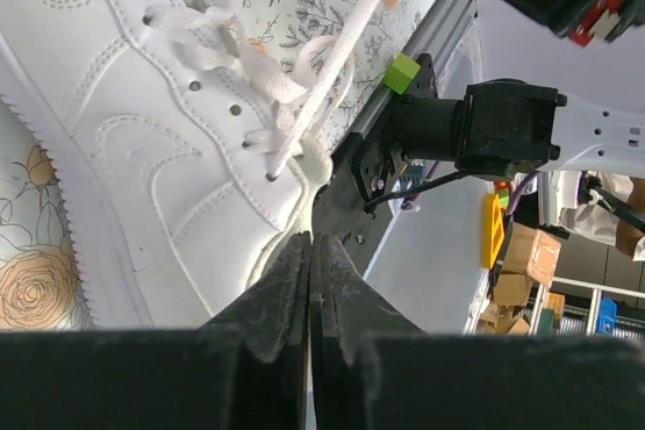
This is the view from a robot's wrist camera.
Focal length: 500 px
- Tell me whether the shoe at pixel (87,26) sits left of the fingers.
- yes
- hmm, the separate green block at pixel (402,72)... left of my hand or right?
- right
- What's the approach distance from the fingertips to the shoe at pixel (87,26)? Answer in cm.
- ~6.6 cm
